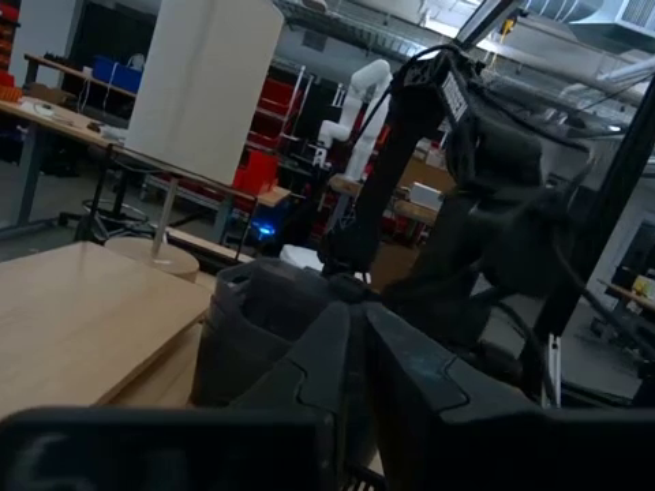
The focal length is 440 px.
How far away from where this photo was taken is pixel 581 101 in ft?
13.534

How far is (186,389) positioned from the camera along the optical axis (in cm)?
42.5

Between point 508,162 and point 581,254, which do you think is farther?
point 581,254

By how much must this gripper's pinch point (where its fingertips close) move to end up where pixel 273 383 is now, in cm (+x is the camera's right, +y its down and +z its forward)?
(-1.6, 0.0, -4.4)

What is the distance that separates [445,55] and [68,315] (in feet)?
1.662

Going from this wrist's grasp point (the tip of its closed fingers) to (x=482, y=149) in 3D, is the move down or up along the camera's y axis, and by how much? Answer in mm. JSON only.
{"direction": "up", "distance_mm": 103}

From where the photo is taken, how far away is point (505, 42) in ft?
12.006

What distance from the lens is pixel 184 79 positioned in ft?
1.823

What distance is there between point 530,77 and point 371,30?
1542mm

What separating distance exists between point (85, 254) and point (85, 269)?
4.6 cm

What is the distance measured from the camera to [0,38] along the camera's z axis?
3.780m

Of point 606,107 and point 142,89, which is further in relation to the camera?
point 606,107

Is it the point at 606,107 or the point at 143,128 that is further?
the point at 606,107

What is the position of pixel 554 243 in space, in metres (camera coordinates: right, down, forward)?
(0.168, -0.001, 0.328)

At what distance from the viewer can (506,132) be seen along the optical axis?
0.389 metres

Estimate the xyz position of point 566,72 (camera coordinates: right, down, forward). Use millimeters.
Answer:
(1967, -1418, 3648)

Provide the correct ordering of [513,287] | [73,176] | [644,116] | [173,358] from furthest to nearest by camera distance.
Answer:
1. [73,176]
2. [644,116]
3. [173,358]
4. [513,287]

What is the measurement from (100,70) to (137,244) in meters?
4.010

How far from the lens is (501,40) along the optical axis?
365.8 cm

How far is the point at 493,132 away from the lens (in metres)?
0.385

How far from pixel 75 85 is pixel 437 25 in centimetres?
330.1

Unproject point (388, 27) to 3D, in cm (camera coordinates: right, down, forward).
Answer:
(55.9, -200.8, 409.1)

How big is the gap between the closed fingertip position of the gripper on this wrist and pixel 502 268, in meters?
0.248

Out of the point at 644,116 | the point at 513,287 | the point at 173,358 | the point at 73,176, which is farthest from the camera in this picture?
the point at 73,176

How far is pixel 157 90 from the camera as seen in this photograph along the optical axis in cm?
56.5

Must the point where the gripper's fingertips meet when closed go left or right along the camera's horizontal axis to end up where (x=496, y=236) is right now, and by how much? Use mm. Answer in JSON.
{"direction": "right", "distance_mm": 116}

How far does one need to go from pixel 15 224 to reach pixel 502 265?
3.080 metres
